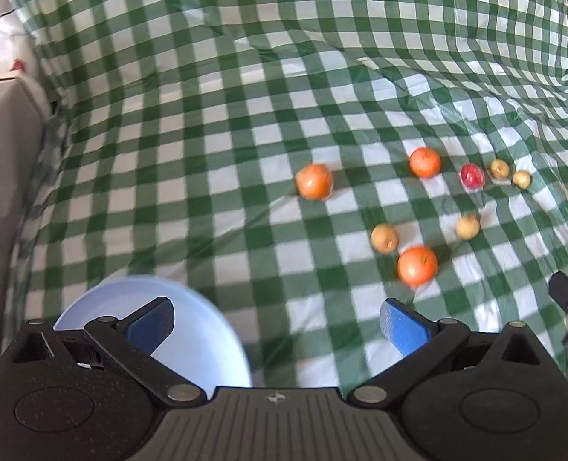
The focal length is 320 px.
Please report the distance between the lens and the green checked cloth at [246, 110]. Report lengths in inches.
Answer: 15.9 in
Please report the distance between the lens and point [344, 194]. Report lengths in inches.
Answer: 13.3 in
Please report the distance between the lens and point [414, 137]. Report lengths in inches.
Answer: 14.9 in
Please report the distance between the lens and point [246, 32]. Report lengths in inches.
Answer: 15.5 in
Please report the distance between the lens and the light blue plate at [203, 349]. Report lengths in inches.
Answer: 9.7 in
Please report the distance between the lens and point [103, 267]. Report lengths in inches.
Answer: 11.4 in
